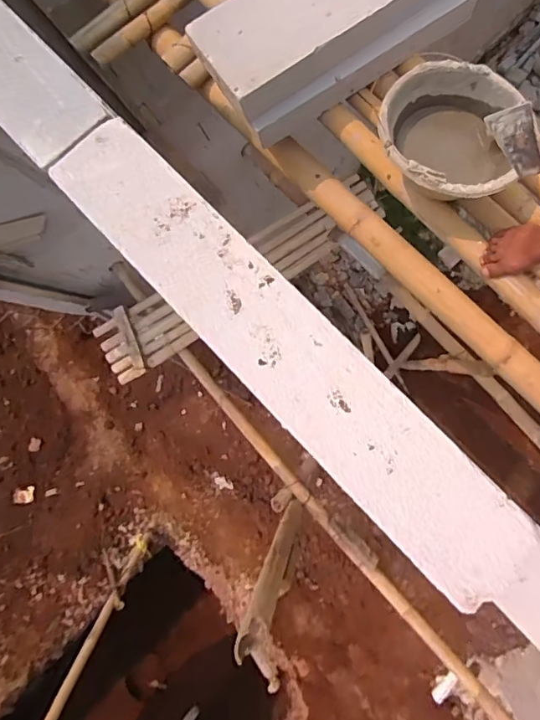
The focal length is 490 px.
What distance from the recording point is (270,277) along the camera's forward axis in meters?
0.49

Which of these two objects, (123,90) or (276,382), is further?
(123,90)

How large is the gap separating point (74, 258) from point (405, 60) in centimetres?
190.5

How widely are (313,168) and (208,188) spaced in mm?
1577

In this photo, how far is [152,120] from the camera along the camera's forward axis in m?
1.94

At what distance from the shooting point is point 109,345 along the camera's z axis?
108.55 inches

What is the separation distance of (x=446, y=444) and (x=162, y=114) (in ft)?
6.42

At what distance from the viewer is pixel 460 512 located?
1.548 ft

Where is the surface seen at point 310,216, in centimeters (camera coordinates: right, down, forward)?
(22.8, -82.4, 259.9)

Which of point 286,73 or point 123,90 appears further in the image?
point 123,90

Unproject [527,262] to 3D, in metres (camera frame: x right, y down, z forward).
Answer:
(0.519, -0.199, 0.902)

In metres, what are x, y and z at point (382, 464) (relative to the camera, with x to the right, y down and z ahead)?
(0.107, 0.083, 0.481)

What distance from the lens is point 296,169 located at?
44.36 inches

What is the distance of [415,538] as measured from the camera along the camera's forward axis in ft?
1.57

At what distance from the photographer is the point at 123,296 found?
2.81 m

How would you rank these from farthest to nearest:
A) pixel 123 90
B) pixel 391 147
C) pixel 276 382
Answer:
pixel 123 90 → pixel 391 147 → pixel 276 382

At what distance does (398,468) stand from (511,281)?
2.282 ft

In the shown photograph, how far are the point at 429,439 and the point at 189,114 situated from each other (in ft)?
6.69

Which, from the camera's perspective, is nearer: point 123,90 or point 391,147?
point 391,147

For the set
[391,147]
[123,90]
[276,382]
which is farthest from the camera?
[123,90]

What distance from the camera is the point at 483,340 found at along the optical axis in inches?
42.32

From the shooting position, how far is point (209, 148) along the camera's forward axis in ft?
7.56

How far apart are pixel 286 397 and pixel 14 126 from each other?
41.4cm
